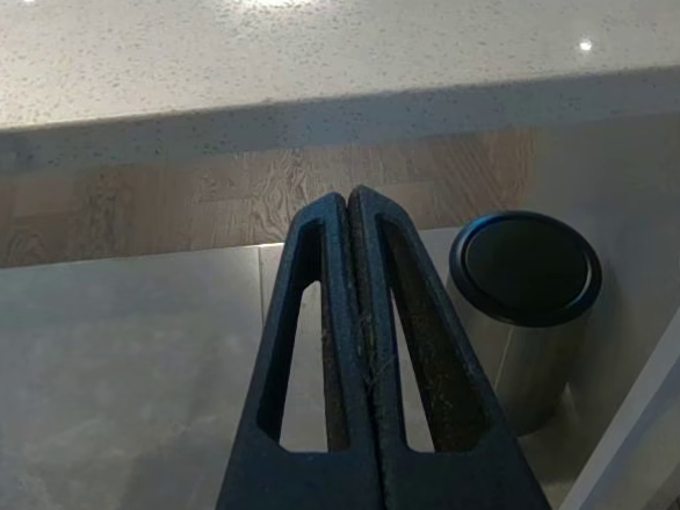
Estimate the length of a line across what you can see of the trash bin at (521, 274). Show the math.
Physical span ≈ 25.1 cm
Edge pixels: (494, 213), (568, 375)
Apparent span = √((568 - 494)² + (375 - 213)²) = 178 px
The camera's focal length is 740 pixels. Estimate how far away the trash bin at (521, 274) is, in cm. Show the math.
Depth = focal length · physical span / apparent span = 740 · 25.1 / 178 = 104.3 cm
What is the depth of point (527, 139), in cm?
156.9
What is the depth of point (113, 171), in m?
1.575
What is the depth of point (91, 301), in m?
1.358
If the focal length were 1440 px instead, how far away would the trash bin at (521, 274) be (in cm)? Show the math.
Depth = focal length · physical span / apparent span = 1440 · 25.1 / 178 = 203.1 cm
